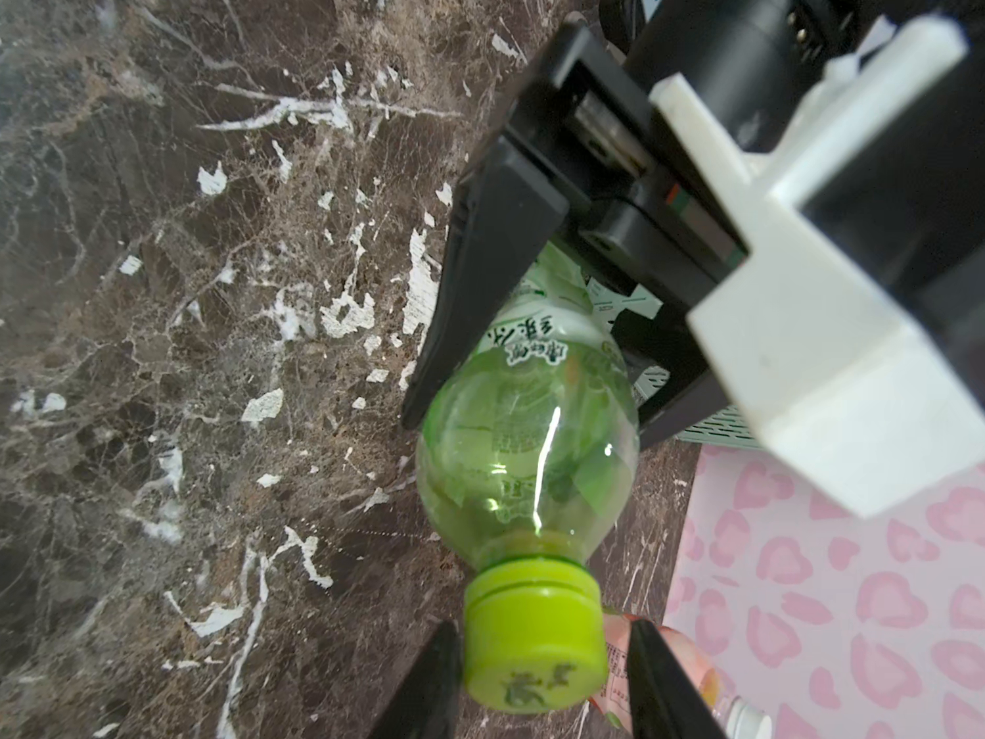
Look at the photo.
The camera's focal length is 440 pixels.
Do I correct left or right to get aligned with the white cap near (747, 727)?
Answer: Right.
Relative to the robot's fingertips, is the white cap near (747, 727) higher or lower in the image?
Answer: Lower.
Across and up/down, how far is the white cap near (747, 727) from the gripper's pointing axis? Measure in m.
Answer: Right by 0.118 m; down by 0.189 m.
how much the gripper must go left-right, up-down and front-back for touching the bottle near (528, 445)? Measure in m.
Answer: Left by 0.004 m; up by 0.031 m; forward by 0.026 m.
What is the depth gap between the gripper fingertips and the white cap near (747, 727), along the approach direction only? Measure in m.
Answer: ~0.088 m.
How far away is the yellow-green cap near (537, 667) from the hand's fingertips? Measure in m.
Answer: ~0.014 m.
